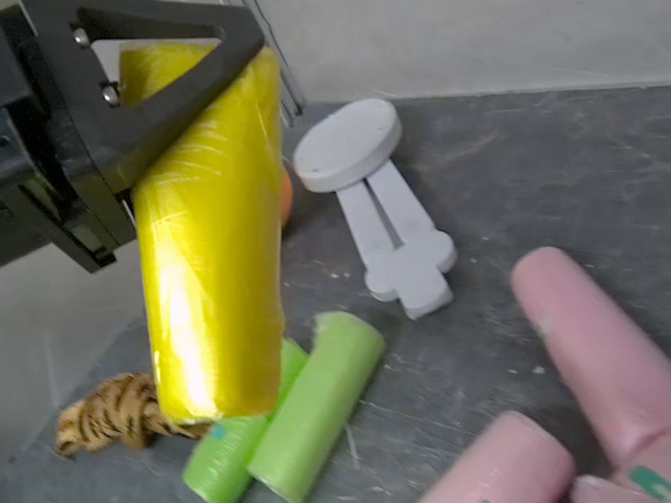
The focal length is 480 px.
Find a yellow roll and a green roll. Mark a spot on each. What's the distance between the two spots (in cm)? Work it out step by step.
Yellow roll: at (207, 197), depth ~ 15.3 cm
Green roll: at (307, 423), depth ~ 34.8 cm
Offset across the image ~ 12.3 cm
Depth offset = 34.8 - 15.3 = 19.5 cm
Distance = sqrt(offset across the image**2 + depth offset**2) = sqrt(12.3**2 + 19.5**2) = 23.1 cm
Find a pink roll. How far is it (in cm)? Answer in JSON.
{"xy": [502, 489], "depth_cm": 25.3}
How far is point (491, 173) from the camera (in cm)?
46.2
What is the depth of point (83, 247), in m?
0.17
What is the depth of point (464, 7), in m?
0.52
